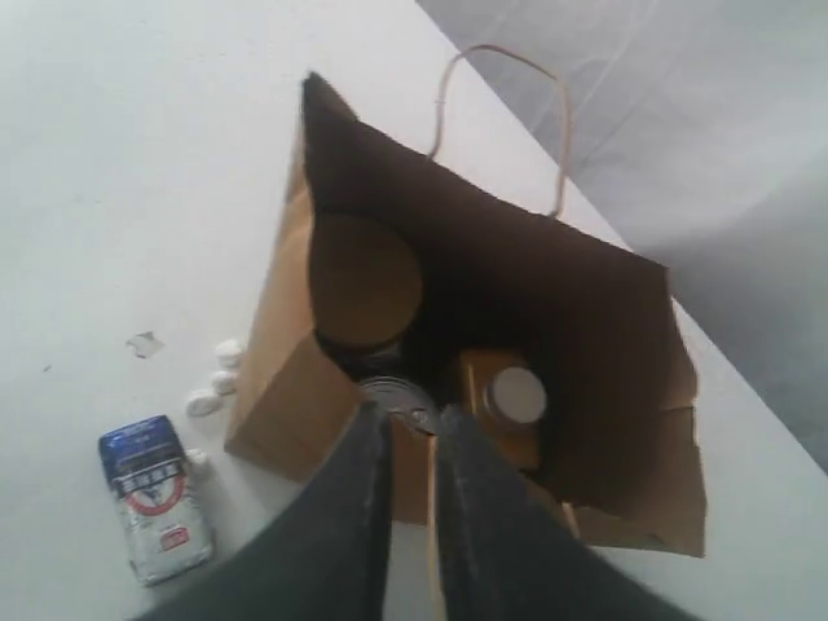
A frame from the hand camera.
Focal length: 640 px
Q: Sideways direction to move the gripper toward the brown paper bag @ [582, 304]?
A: Right
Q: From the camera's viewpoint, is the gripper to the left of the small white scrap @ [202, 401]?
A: No
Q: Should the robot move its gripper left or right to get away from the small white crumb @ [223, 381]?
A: Right
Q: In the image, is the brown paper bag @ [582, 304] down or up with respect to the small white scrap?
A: Up
